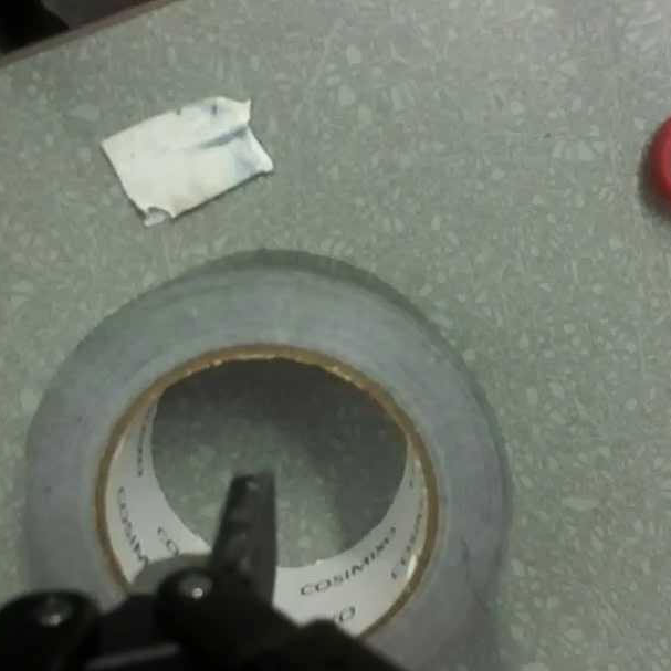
Question: Is the white scrap at (187, 160)'s width under 0.01 m?
Answer: no

Question: Next: overall length of the white scrap at (187, 160). Use m. Just the number.
Answer: 0.039

